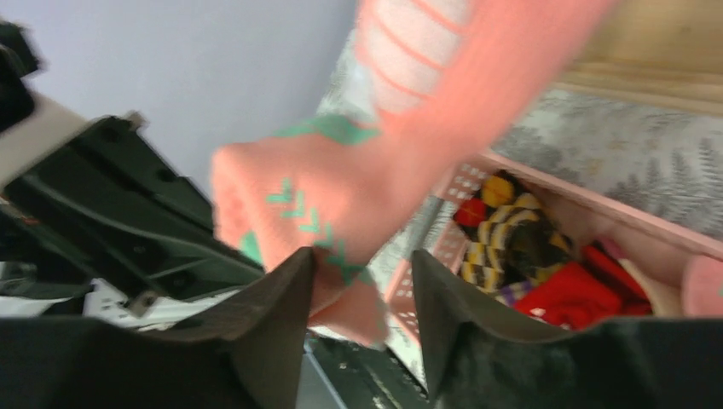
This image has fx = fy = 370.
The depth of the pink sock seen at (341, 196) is 141 millimetres.
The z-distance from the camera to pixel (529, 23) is 107 millimetres.
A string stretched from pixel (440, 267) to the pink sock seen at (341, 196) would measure 47 millimetres.
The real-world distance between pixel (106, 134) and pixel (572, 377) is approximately 221 millimetres.
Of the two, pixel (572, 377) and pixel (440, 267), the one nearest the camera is pixel (572, 377).
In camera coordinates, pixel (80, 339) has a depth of 33 millimetres.
